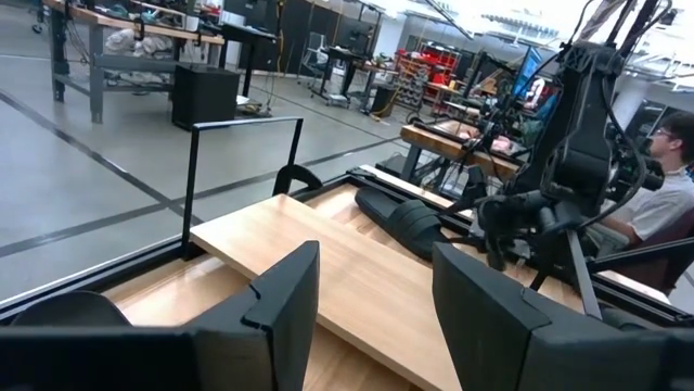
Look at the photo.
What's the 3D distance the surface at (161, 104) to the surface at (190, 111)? roughly 0.93 m
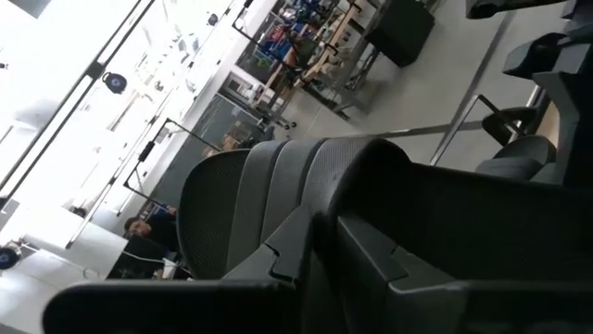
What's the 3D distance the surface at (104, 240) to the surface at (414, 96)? roughly 4.47 m
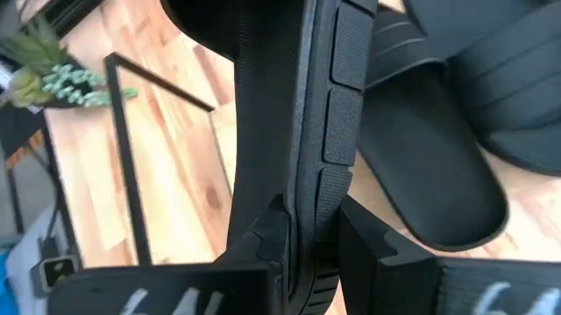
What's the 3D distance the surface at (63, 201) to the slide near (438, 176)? roughly 0.56 m
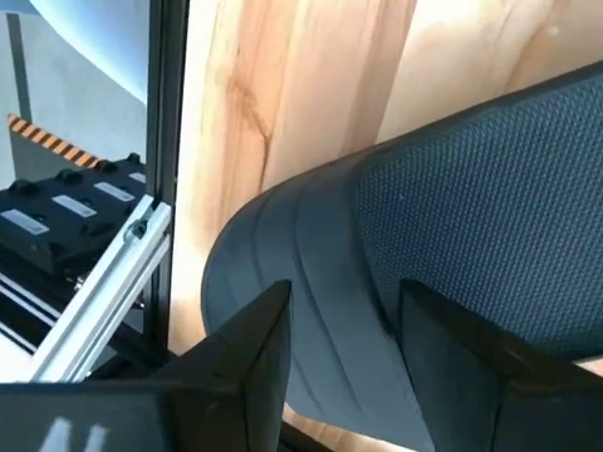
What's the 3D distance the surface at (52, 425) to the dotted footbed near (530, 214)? roughly 0.10 m
